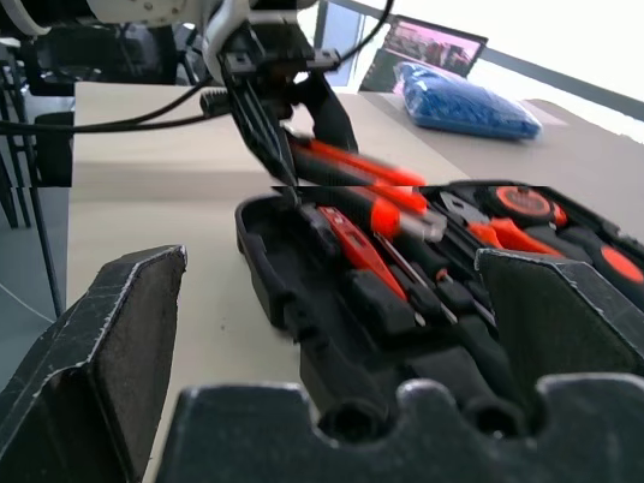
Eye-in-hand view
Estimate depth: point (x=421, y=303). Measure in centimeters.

27.0 cm

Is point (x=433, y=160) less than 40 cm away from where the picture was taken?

nope

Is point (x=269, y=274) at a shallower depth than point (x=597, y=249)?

yep

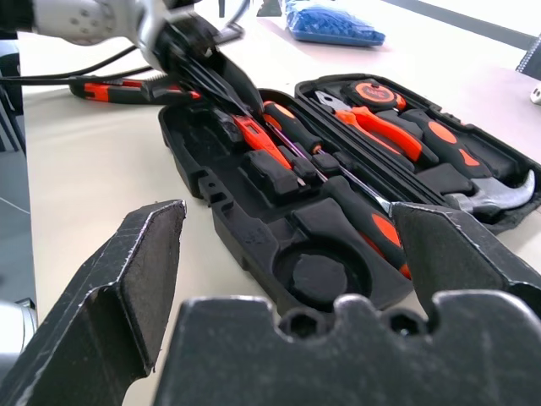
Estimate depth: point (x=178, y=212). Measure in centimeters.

9.8 cm

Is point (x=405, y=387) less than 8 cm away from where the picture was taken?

yep

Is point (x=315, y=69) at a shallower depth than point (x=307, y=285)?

nope

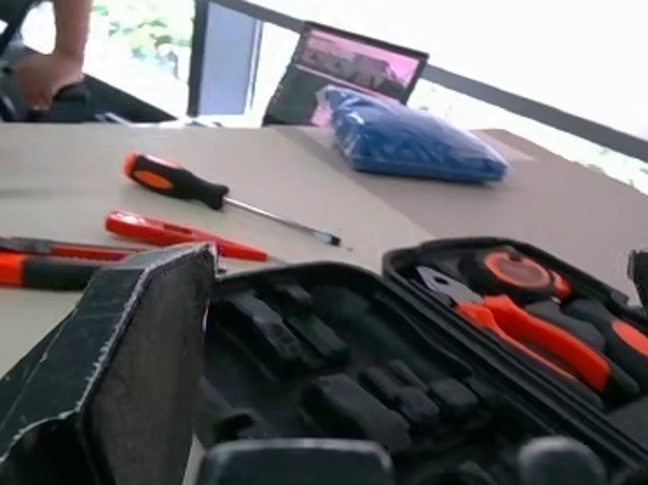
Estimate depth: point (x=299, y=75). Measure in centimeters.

121.4 cm

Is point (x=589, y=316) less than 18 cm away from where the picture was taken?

nope

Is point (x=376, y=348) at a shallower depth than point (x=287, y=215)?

yep

